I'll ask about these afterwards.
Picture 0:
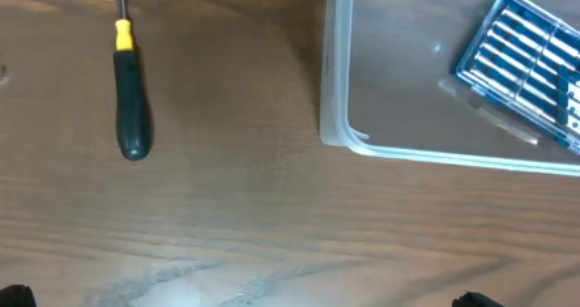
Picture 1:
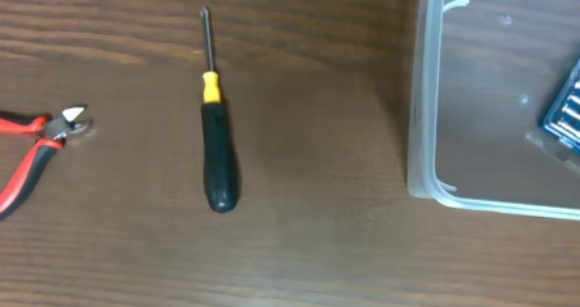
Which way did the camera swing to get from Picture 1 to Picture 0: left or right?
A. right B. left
A. right
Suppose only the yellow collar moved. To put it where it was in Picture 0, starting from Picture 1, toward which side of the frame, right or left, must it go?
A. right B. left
B. left
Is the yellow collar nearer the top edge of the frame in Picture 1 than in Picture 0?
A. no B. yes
A. no
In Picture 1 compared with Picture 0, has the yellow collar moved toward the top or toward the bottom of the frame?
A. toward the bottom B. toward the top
A. toward the bottom
